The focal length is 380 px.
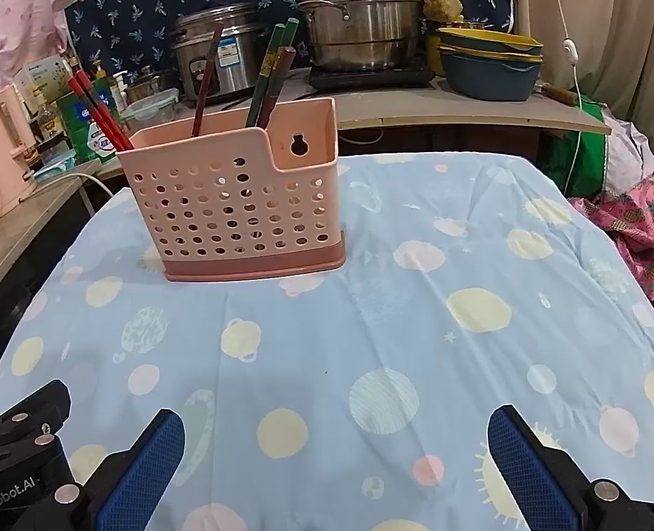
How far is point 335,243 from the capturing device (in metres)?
0.35

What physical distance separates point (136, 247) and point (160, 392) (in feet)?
0.74

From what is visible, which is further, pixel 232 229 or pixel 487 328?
pixel 232 229

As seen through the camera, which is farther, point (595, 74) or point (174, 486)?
point (595, 74)

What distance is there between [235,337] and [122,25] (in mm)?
1268

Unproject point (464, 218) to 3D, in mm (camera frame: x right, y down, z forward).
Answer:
(151, -55, 397)

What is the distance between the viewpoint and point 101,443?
22.8 cm

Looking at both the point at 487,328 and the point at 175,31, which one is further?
the point at 175,31

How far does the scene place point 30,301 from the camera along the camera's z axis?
1.849ft

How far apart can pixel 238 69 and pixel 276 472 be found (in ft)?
3.00

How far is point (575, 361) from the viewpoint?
235 millimetres

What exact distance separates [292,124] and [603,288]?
32.8cm

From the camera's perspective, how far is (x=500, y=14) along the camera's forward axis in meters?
0.84

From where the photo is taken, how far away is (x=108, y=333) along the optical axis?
0.32 m

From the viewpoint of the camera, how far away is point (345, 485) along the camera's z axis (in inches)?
7.73

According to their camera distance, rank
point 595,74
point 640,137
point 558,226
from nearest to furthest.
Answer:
point 558,226 → point 640,137 → point 595,74

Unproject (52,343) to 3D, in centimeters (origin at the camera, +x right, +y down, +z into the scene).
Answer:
(-28.8, 7.2, 31.2)

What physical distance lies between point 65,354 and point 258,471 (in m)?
0.24

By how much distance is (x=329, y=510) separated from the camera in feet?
0.61

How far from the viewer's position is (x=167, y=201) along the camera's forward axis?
1.030 ft

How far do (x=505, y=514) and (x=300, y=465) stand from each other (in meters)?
0.13

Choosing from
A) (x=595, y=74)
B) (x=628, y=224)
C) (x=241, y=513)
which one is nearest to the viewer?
(x=241, y=513)

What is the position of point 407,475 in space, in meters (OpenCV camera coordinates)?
(0.048, 0.124, 0.196)
